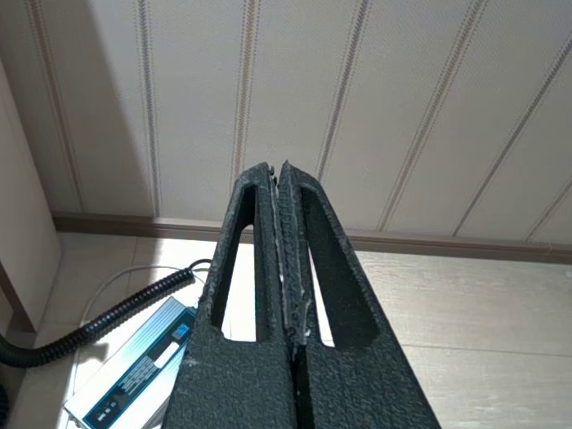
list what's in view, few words Black gripper fingers, striped wall, baseboard, light floor, coiled black cable, silver box with blue label
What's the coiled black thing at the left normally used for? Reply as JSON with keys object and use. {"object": "coiled black cable", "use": "carrying power or signals while stretching and springing back"}
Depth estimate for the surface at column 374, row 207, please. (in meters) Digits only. 0.927
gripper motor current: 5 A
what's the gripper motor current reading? The gripper motor current reads 5 A.
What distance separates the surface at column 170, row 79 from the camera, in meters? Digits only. 0.712
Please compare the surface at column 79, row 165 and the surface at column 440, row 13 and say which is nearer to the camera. surface at column 440, row 13
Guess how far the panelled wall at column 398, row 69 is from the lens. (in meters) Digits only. 0.723
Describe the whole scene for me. The camera looks past two black gripper fingers that meet near the middle of the view. Behind them is a pale wall with vertical stripes and a brown baseboard, above a light wood-look floor. At lower left, a coiled black cable and a silver metal box with a blue label sit on the floor, and part of the wall is in shadow.
